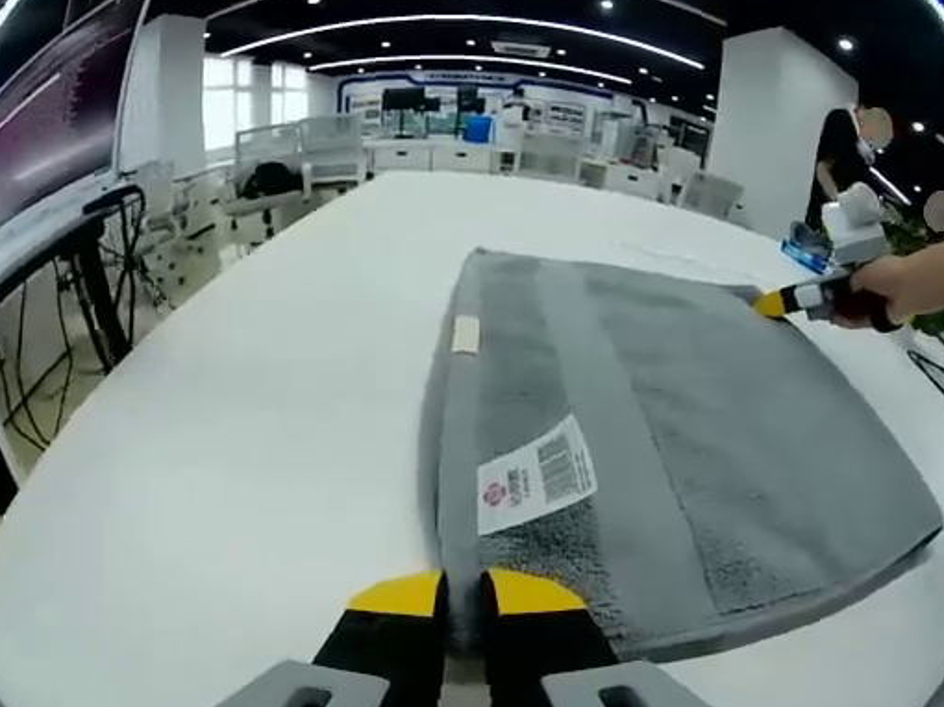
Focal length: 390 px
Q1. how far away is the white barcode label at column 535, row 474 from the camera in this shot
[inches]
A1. The camera is 5.6 inches from the white barcode label at column 535, row 474.

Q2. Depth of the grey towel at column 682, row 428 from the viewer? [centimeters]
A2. 18.1 centimeters.

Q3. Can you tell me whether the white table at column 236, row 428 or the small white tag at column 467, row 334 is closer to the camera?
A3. The white table, by the look of it.

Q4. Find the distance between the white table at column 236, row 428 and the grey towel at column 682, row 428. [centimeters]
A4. Roughly 22.2 centimeters.

